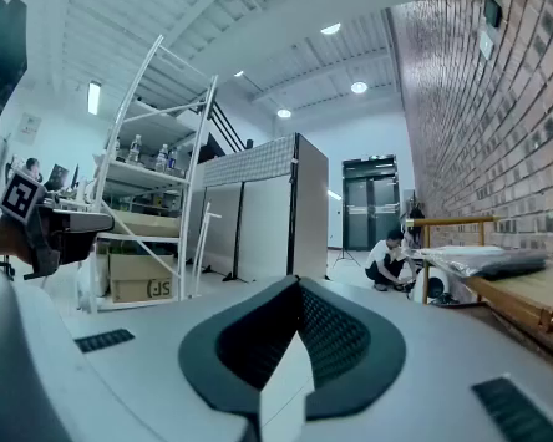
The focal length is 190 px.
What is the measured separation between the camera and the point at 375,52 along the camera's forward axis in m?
3.535

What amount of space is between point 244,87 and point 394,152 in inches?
227.75

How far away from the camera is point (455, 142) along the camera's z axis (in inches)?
35.35

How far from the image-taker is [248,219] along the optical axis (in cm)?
235.1

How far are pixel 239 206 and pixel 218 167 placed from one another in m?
0.900

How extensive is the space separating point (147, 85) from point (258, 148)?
1456 millimetres

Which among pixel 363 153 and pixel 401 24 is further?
pixel 363 153

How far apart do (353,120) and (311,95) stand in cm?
186.4

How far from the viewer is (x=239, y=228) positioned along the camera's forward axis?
2.444 m

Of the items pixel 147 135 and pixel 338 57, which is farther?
pixel 338 57

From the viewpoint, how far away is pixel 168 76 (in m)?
1.162

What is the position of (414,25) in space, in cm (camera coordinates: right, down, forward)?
(130.9, -185.0, 89.5)

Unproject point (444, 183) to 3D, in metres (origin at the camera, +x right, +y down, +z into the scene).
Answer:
(1.629, -0.297, 1.386)

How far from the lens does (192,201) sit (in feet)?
10.942

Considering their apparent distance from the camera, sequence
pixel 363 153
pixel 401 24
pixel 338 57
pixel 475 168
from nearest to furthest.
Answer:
pixel 475 168
pixel 401 24
pixel 338 57
pixel 363 153

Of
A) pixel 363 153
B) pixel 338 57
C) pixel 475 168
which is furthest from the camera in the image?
pixel 363 153

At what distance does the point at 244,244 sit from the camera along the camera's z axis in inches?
93.56

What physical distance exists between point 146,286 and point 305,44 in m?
6.102

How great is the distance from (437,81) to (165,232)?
93.24 inches

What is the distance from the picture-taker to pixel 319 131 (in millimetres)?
6540

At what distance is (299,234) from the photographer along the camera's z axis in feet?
6.421

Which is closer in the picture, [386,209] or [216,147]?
[216,147]

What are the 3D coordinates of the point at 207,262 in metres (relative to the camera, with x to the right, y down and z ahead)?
(-1.036, 0.632, 2.825)
